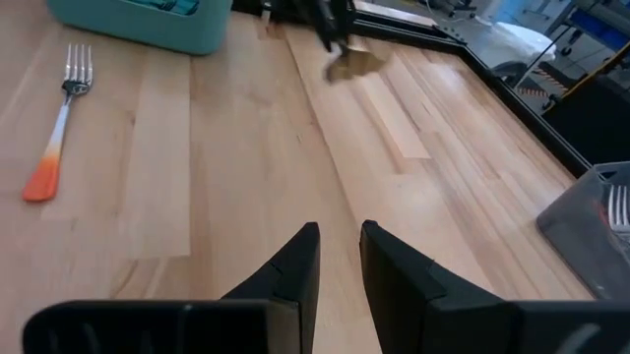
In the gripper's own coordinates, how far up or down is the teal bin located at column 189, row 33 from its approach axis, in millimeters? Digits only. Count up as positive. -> +82
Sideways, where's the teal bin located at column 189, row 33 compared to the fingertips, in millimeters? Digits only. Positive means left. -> +147
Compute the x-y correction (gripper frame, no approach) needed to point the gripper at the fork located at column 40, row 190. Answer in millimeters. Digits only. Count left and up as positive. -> [+198, -28]
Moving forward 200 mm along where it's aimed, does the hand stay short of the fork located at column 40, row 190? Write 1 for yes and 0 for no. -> 0
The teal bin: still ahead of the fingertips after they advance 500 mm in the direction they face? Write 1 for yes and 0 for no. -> 0
